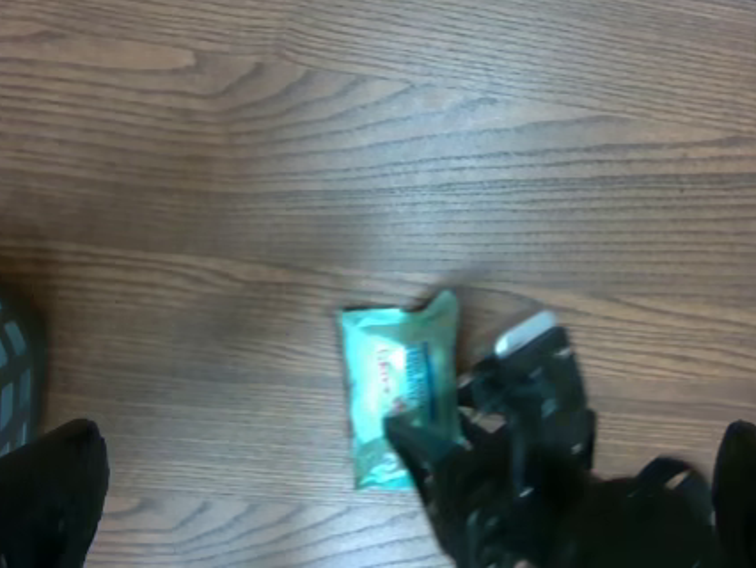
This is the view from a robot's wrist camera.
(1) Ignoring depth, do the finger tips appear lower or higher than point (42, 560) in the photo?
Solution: higher
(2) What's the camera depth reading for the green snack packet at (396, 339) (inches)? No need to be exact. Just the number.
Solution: 14
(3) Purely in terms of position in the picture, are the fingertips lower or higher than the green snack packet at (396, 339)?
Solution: lower
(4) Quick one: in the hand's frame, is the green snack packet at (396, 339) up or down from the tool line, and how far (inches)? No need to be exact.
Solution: down: 5
